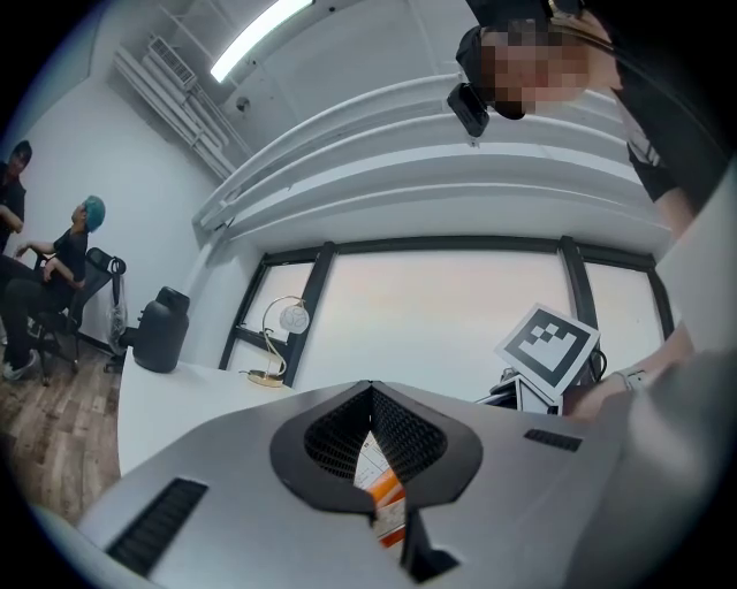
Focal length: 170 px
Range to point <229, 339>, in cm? That's 141.3 cm.
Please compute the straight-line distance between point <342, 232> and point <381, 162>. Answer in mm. Approximately 551 mm.
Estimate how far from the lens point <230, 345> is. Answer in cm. I'd say 141.9 cm.
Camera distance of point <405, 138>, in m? I'd say 0.702 m.
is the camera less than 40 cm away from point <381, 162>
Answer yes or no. no
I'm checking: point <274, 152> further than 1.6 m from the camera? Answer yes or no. no
